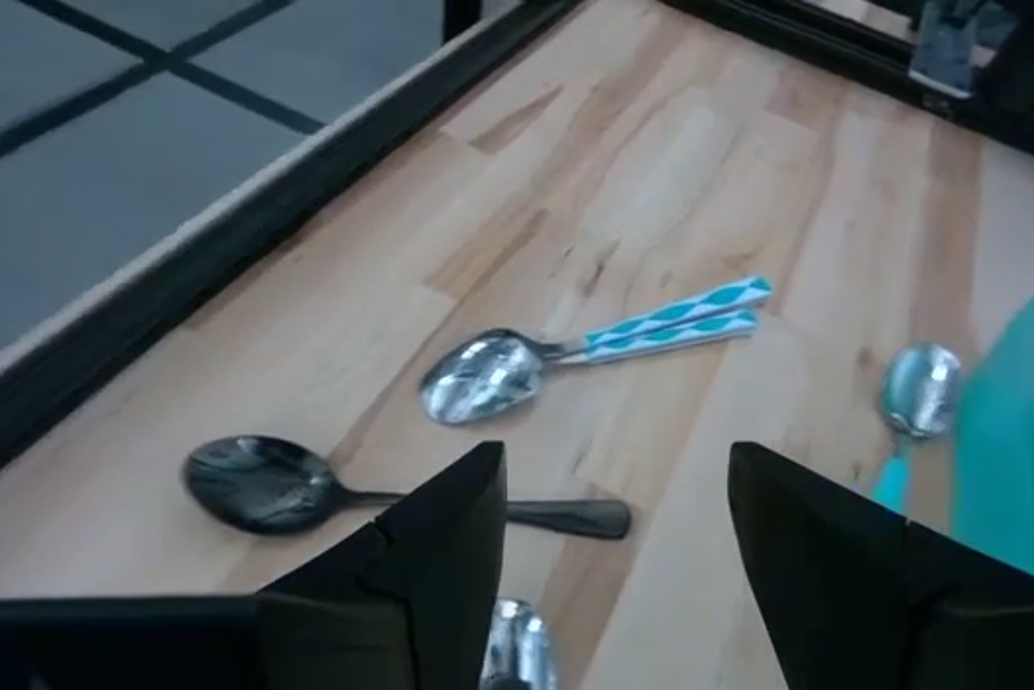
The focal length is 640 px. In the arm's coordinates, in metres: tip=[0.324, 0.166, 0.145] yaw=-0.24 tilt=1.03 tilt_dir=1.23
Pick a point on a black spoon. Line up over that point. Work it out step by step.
Black spoon: at (268, 488)
Where the gripper would land: (524, 663)
Offset right in the image ≈ -0.097 m
Offset up in the image ≈ 0.055 m
Image right, in the arm's axes = (cos(yaw), sin(yaw)) = (cos(-0.24), sin(-0.24)) = (0.971, -0.238)
Image up, in the arm's axes = (-sin(yaw), cos(yaw)) = (0.238, 0.971)
Move = offset right * image right + offset up * image up = -0.097 * (0.971, -0.238) + 0.055 * (0.238, 0.971) = (-0.081, 0.076) m
Goal = tip + move = (0.324, 0.166) + (-0.081, 0.076) = (0.243, 0.242) m
Length of the move = sqrt((-0.081)^2 + 0.076^2) = 0.111 m
Already lined up (within 0.02 m)? 0.111 >= 0.02, so no
